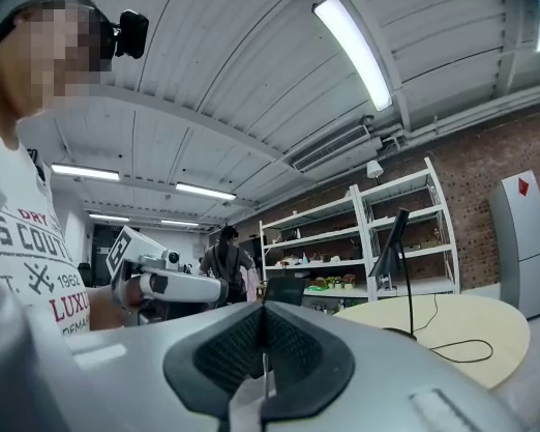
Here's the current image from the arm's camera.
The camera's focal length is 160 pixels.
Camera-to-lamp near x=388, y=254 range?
roughly 0.49 m
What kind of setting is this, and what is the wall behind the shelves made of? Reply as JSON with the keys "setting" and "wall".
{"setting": "indoor workspace", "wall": "brick"}
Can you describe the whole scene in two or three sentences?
A wide-angle view shows a large indoor room where a person in a printed white shirt and head-mounted gear stands at the left next to a white handheld device. Dark gripper jaws are at the bottom, and a pale rounded table with a black cable is on the right. Another person in dark clothes stands further back, near white shelves holding assorted items.
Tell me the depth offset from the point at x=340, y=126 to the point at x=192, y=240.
roughly 3.63 m
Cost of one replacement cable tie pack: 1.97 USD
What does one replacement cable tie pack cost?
1.97 USD
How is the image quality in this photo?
The room is lit by bright overhead tube lights, and the picture has strong fisheye distortion with a cool tint.
